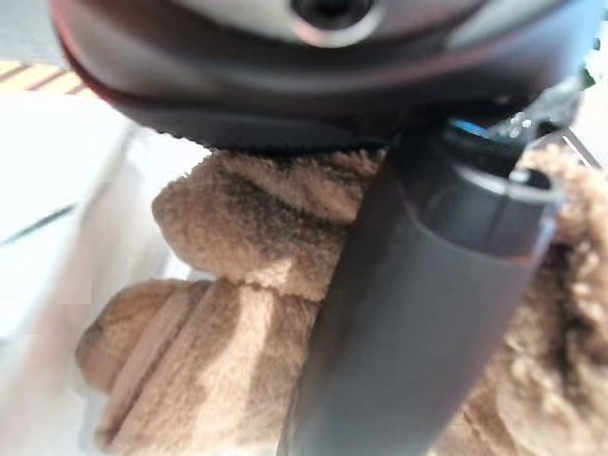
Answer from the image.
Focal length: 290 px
(1) Estimate the true distance between the spot at pixel (468,343) and the spot at pixel (35,316). (Unit: inches) Tell me briefly.
Solution: I'd say 6.2in.
(2) What's the distance from my viewpoint to the spot at pixel (369,148), in inches? Tell me briefly.
Solution: Maybe 2.8in.
(3) Estimate the distance between the camera and the spot at pixel (337,337). (Unit: inches) Tell me briefly.
Solution: I'd estimate 2.6in.
(4) Does the spot at pixel (68,63) lie farther from the camera than the spot at pixel (35,316)? Reply YES or NO.
Solution: NO.
(5) Give me the depth of the spot at pixel (559,230). (Unit: inches) Tell me briefly.
Solution: The spot at pixel (559,230) sits about 2.4in away.
